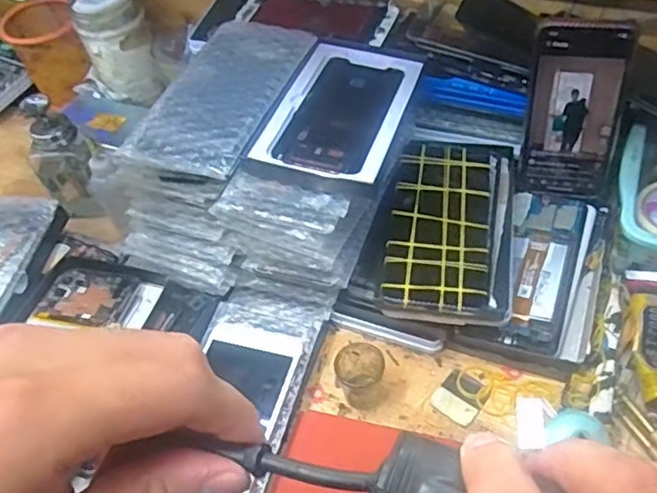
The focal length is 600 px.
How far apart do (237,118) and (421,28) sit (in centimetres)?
19.9

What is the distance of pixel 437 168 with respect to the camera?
0.497m

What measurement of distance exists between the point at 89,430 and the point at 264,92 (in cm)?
34.1

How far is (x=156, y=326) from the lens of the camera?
49.0 cm

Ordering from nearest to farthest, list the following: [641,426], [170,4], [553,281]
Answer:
1. [641,426]
2. [553,281]
3. [170,4]

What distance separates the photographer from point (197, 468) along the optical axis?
19.3 cm

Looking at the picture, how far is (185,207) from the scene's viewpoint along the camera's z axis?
0.491 metres

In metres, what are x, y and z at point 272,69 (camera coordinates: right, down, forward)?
(-0.043, -0.139, 0.482)

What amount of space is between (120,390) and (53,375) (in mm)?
18

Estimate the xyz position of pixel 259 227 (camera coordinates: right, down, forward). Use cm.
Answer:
(-5.1, -1.4, 44.7)

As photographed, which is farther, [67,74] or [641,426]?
[67,74]

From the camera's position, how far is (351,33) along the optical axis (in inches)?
21.46

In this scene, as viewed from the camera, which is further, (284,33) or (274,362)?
(284,33)

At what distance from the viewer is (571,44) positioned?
1.489 feet

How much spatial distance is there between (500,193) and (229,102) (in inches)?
9.03

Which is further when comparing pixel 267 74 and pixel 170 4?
pixel 170 4

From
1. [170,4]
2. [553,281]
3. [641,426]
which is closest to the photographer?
[641,426]

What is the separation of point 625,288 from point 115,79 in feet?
1.879

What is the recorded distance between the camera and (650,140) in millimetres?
552

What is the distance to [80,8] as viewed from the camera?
0.634 metres

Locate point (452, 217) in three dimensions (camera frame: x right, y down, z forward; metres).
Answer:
(0.097, -0.023, 0.464)

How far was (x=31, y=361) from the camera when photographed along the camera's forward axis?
0.175m

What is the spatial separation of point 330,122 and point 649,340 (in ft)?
0.971
